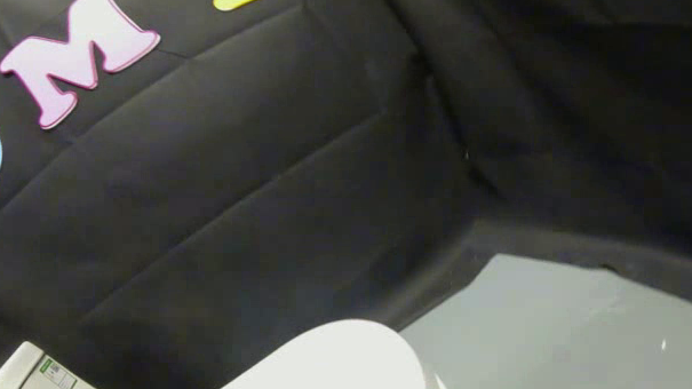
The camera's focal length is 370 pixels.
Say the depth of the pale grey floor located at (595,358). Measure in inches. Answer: approximately 21 in
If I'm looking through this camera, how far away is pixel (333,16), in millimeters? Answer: approximately 815 mm
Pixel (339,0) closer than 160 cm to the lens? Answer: yes
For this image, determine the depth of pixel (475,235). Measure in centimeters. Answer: approximately 105 cm
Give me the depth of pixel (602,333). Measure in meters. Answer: approximately 0.58 m
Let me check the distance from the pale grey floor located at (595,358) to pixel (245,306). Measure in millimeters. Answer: approximately 818 mm
